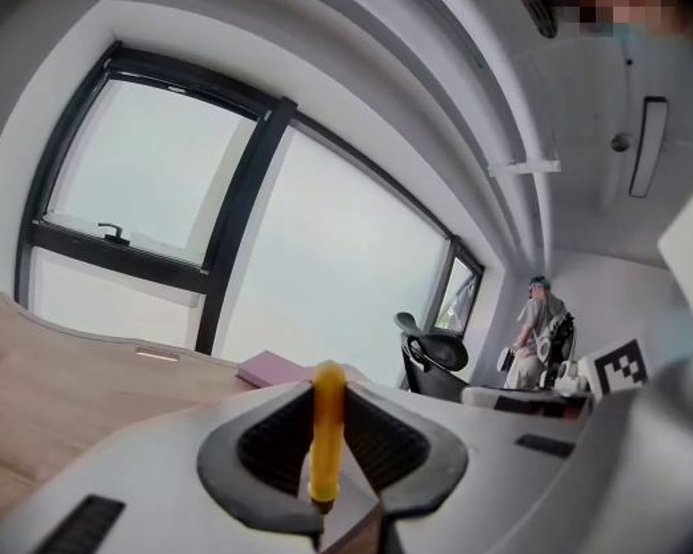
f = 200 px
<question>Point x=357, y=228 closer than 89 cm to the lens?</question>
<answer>nope</answer>
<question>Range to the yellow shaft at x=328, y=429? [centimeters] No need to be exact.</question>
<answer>It's about 9 cm away.</answer>
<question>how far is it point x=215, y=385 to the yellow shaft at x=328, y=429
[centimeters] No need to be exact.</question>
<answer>44 cm</answer>
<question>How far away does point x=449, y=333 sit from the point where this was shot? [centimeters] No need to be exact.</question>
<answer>The depth is 214 cm.</answer>
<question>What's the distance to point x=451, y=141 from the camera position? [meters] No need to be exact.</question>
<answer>Somewhere near 1.00 m.</answer>
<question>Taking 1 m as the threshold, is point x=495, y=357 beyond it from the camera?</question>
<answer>yep</answer>
